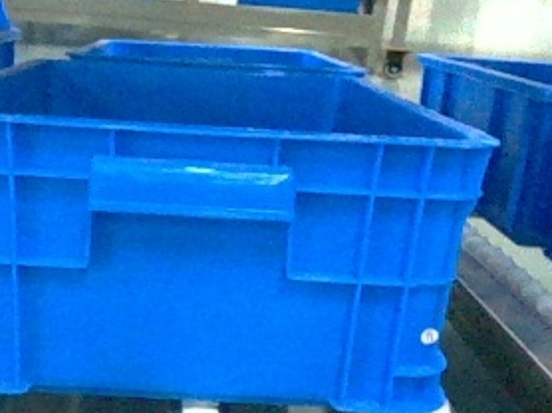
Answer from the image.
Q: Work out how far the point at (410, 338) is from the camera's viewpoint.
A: 468mm
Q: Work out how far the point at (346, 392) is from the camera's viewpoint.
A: 471mm
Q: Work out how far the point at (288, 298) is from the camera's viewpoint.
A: 463mm
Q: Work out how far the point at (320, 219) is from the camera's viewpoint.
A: 445mm
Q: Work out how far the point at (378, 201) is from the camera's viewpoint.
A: 442mm
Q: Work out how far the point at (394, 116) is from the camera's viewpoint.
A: 630mm
